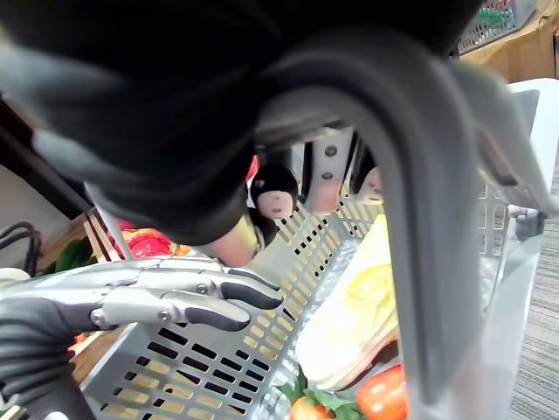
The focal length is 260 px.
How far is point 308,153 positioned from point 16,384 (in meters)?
0.232

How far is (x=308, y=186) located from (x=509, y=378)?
0.421 ft

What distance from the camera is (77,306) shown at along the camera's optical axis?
0.173m

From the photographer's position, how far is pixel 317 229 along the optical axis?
0.391m

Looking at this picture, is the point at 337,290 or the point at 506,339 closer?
the point at 506,339

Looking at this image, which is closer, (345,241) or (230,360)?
(230,360)

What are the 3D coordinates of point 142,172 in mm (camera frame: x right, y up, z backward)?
(-30, 11, -60)

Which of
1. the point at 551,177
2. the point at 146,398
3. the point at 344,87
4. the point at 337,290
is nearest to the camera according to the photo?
the point at 344,87

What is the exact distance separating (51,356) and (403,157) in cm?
24.7

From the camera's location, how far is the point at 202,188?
0.065 metres

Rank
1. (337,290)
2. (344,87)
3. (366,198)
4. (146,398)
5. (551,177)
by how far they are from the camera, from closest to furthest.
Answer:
(344,87), (366,198), (551,177), (146,398), (337,290)

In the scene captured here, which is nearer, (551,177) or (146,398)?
(551,177)

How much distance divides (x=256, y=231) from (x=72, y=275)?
0.168 metres

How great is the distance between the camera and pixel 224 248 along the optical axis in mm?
91

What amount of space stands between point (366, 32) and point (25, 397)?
258mm

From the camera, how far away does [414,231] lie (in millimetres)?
54

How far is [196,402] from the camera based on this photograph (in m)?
0.265

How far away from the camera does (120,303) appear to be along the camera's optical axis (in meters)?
0.168

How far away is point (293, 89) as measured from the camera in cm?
5.5

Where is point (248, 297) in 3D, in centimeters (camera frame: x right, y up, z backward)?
(-1.7, -5.3, -17.9)

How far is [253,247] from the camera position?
10.4 centimetres

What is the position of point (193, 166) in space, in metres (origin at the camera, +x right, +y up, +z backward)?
(-0.019, 0.012, -0.061)

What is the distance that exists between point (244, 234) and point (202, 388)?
0.825 feet
